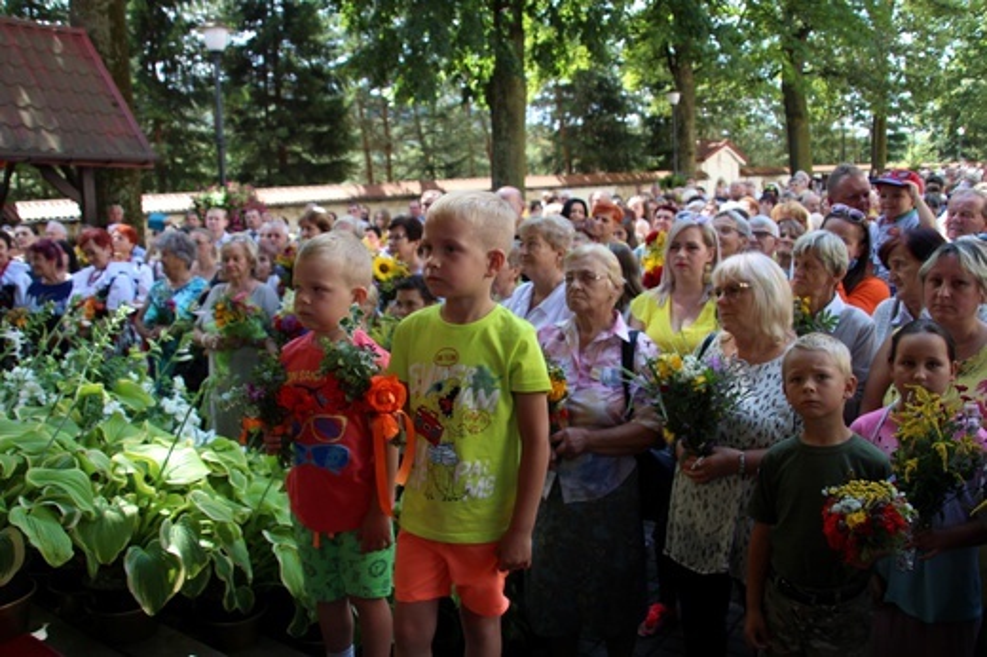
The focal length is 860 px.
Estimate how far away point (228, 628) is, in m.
3.525
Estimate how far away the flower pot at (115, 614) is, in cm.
340.6
